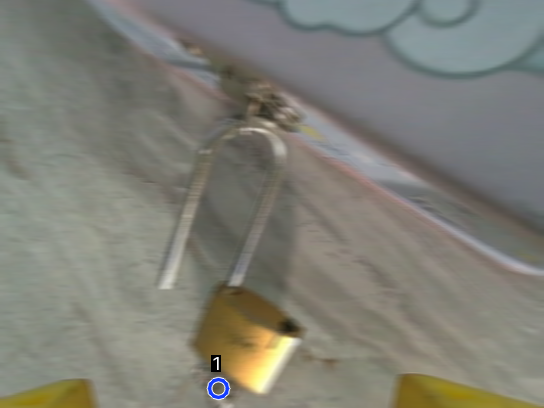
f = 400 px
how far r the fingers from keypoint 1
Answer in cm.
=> 5 cm
